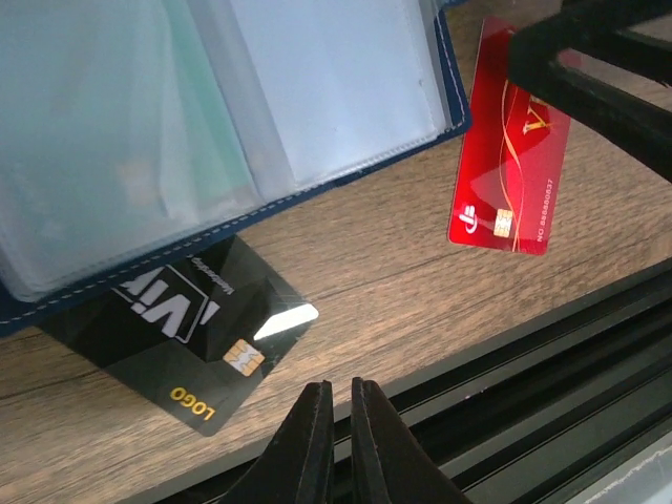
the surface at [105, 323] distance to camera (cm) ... 11.5
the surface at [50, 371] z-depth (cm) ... 11.1
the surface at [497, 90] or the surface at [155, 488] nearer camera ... surface at [155, 488]
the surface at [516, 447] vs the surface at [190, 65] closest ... surface at [190, 65]
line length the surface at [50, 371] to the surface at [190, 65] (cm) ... 9.0
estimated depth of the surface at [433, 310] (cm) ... 16.0
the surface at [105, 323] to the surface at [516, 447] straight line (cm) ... 17.8
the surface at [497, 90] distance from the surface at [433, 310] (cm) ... 8.8
